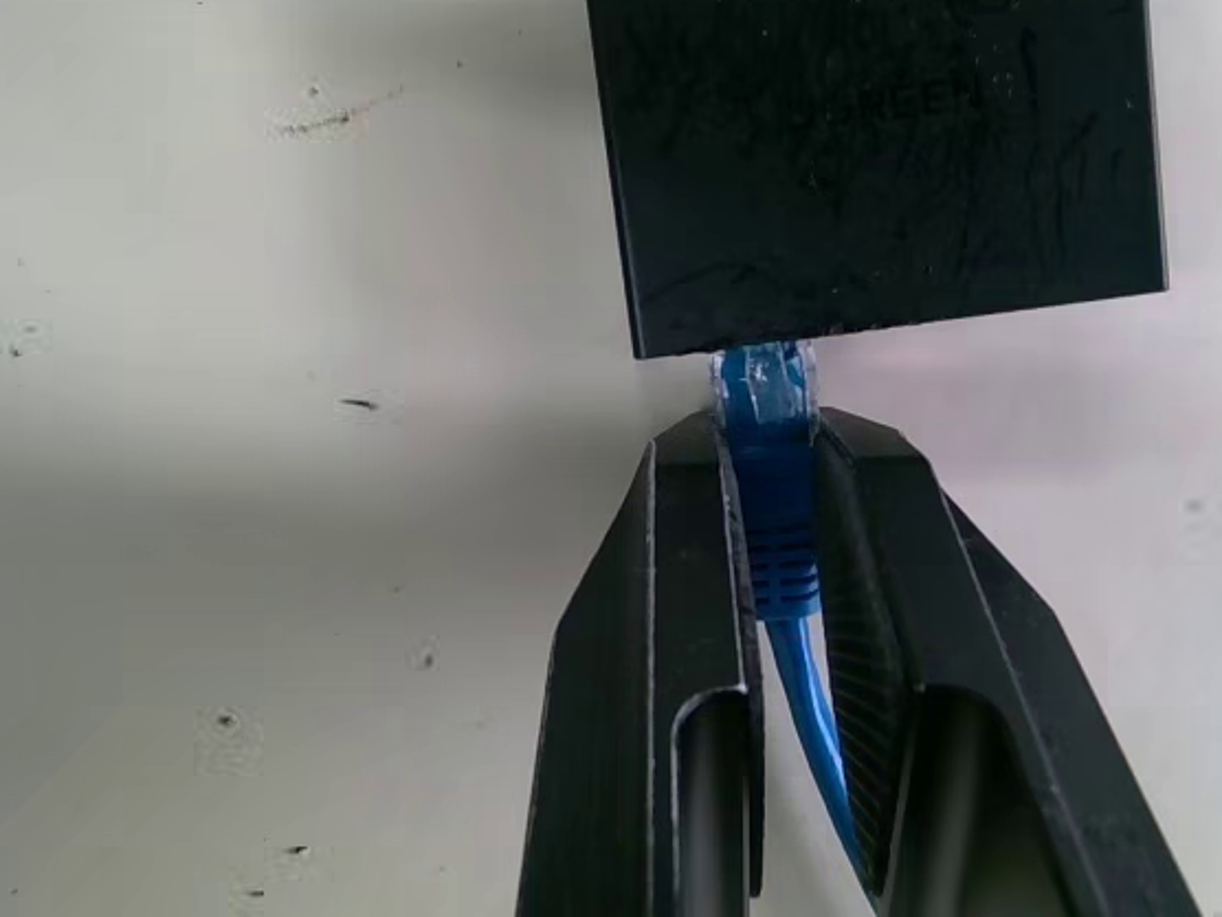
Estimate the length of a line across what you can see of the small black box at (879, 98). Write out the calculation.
Real size ≈ 4.8 cm
Opposite edges: (606, 134), (1147, 64)
Apparent size = √((1147 − 606)² + (134 − 64)²) = 546 px
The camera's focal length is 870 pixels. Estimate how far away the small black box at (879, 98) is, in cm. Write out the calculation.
Distance from the camera = focal length × real size ÷ apparent size = 870 × 4.8 ÷ 546 = 7.6 cm
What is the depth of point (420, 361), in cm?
10.4
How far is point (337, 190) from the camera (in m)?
0.10
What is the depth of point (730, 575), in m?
0.07
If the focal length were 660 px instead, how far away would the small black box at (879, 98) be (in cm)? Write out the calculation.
Distance from the camera = focal length × real size ÷ apparent size = 660 × 4.8 ÷ 546 = 5.8 cm
